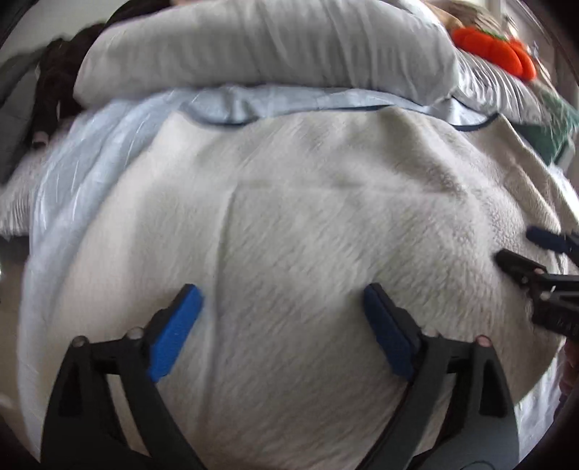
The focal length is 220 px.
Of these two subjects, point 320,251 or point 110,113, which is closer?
point 320,251

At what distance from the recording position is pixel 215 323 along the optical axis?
0.115 m

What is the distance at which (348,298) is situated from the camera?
4.44 inches

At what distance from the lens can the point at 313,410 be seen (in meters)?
0.084

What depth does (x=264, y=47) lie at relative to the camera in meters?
0.253

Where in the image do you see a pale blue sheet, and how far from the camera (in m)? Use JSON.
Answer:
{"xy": [108, 144], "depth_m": 0.244}

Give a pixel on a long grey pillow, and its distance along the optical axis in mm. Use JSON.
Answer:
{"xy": [261, 47], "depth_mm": 254}

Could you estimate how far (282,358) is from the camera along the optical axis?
0.102 meters

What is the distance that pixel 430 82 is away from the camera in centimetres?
24.7

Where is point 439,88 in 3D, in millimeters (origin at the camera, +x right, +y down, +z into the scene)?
(270, -246, 248)

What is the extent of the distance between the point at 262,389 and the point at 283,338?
30 mm

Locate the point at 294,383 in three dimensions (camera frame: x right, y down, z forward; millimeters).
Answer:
(7, 76, 94)

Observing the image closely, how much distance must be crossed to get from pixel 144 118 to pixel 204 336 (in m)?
0.348

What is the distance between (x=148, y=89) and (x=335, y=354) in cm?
49.9

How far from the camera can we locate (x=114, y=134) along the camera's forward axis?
0.256 metres

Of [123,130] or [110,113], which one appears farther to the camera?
[110,113]

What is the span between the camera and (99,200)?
0.210 meters

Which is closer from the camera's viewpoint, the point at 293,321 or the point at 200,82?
the point at 293,321

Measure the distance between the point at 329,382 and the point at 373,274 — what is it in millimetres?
64

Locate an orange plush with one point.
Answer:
(496, 50)
